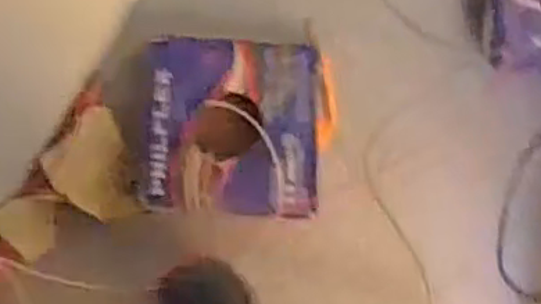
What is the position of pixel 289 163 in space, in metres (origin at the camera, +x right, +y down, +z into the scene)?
(0.029, 0.017, 1.294)

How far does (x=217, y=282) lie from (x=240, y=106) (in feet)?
0.94

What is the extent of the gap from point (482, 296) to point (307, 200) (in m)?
0.37

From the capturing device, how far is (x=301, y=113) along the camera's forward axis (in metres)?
1.32

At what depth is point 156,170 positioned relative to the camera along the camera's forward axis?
128.0 cm

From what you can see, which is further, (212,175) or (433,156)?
(433,156)

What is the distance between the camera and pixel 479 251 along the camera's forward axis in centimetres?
143.1

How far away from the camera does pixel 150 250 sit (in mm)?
1335

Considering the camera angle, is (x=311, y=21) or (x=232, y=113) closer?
(x=232, y=113)

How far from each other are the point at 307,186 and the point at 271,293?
18.5cm

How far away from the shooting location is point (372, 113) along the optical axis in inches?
55.65

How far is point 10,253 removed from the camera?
1294 mm

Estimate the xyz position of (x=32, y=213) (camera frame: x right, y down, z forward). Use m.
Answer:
(-0.382, 0.098, 1.314)

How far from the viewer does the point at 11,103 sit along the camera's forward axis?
1211 mm

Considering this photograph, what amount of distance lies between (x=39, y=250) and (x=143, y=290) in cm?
18.3

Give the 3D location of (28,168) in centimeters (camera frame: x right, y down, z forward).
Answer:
(-37.8, 2.6, 127.7)

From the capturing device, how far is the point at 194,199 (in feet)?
4.21

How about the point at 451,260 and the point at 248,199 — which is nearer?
the point at 248,199

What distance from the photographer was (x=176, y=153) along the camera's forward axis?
1.28 m

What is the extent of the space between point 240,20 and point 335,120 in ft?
0.78

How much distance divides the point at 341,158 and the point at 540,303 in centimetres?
41.2
